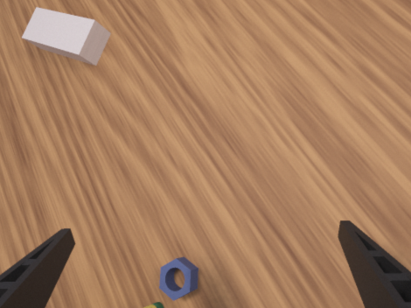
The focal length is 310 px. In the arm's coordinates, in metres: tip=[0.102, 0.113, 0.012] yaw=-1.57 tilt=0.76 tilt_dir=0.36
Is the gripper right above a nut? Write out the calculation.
Nut: at (171, 283)
Going straight down, the gripper lands at: (260, 229)
Error right in the picture ≈ -0.053 m
Error up in the picture ≈ -0.029 m
Picture right, in the arm's axes = (cos(yaw), sin(yaw)) = (cos(-1.57), sin(-1.57)) = (0.001, -1.000)
Picture up, in the arm's axes = (-sin(yaw), cos(yaw)) = (1.000, 0.001)
Move = error right × picture right + error up × picture up = -0.053 × (0.001, -1.000) + (-0.029) × (1.000, 0.001) = (-0.029, 0.053) m
Target = tip + move = (0.102, 0.113) + (-0.029, 0.053) = (0.073, 0.166) m
Distance to move = √((-0.029)² + 0.053²) = 0.060 m
Lined up (within 0.02 m)? 0.060 ≥ 0.02, so no
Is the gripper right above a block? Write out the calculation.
Block: at (66, 35)
Going straight down, the gripper lands at: (260, 229)
Error right in the picture ≈ -0.141 m
Error up in the picture ≈ 0.149 m
Picture right, in the arm's axes = (cos(yaw), sin(yaw)) = (cos(-1.57), sin(-1.57)) = (0.001, -1.000)
Picture up, in the arm's axes = (-sin(yaw), cos(yaw)) = (1.000, 0.001)
Move = error right × picture right + error up × picture up = -0.141 × (0.001, -1.000) + 0.149 × (1.000, 0.001) = (0.149, 0.141) m
Target = tip + move = (0.102, 0.113) + (0.149, 0.141) = (0.251, 0.254) m
Distance to move = √(0.149² + 0.141²) = 0.205 m
Lined up (within 0.02 m)? 0.205 ≥ 0.02, so no
